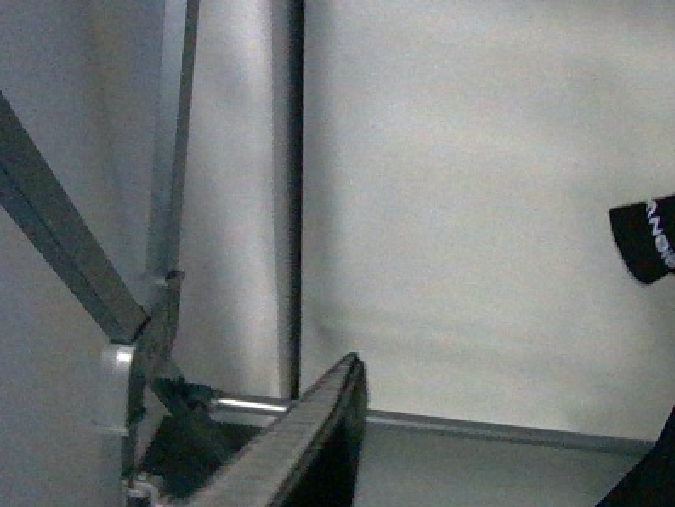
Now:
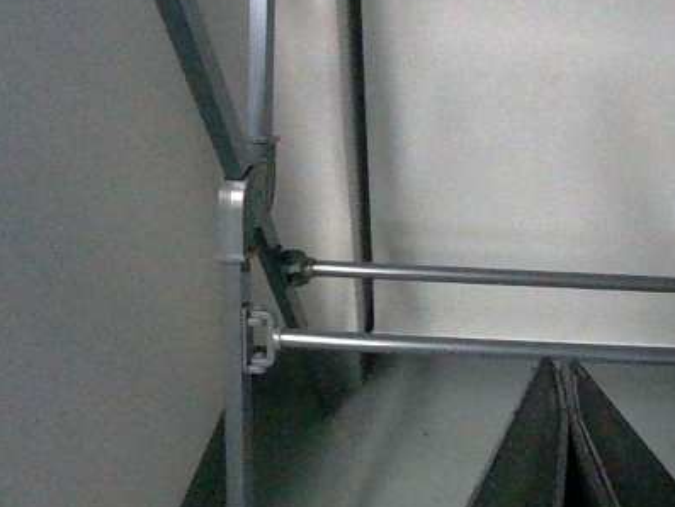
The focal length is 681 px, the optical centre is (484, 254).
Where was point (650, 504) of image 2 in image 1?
on the gripper
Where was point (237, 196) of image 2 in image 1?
[124, 358]
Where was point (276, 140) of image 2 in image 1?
[181, 276]
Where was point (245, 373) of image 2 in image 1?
out of view
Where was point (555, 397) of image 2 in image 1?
on the gripper
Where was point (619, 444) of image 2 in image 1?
on the gripper
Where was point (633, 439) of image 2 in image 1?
on the gripper
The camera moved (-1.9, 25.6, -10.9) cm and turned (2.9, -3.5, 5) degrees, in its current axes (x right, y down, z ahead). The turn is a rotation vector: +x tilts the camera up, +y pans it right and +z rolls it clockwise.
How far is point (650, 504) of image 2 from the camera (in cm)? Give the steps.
Same point in image 1: it moves with the camera, so can't triangulate
Estimated depth ≈ 7.2 cm
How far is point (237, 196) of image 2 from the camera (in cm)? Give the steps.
Same point in image 1: (124, 358)
Lens distortion: small
Corrected for the turn = (124, 358) rotated by (-2.9, 3.5, -5) degrees = (184, 419)
Shift in y = 419 - 196 = 223 px
Pixels from centre = 419 - 254 = 165 px
Depth = (focal length × move down - pixels from centre × move ahead) / shift = (681 × 25.6 - 165 × (-10.9)) / 223 = (17433.6 - (-1798.5)) / 223 = 19232.1 / 223 = 86.2 cm
